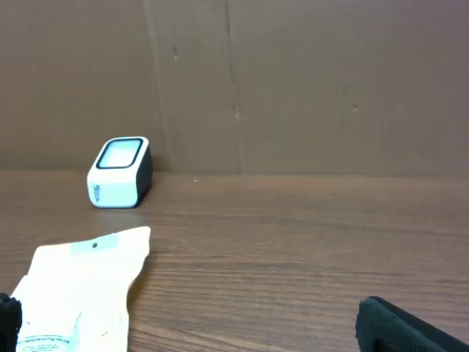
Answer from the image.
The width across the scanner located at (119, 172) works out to 11.0 cm.
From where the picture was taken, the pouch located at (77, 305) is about 33.9 cm away.
